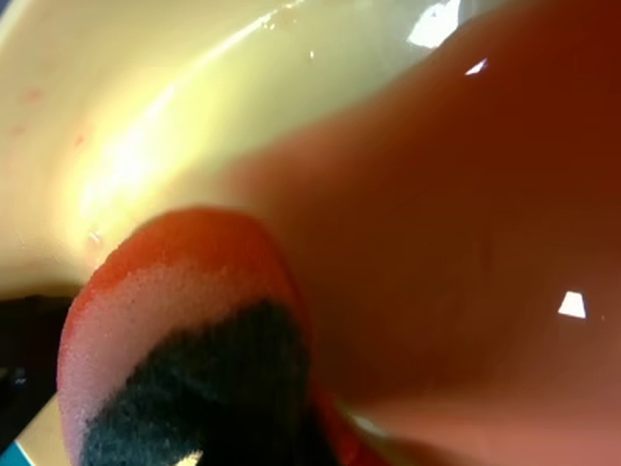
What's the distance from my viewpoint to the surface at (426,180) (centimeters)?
Roughly 9.1 cm
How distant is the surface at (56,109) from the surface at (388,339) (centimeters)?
Roughly 7.7 cm
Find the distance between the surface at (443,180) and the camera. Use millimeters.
Roughly 91 mm
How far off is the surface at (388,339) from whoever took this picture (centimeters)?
Roughly 10.2 cm
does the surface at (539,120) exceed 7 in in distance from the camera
No
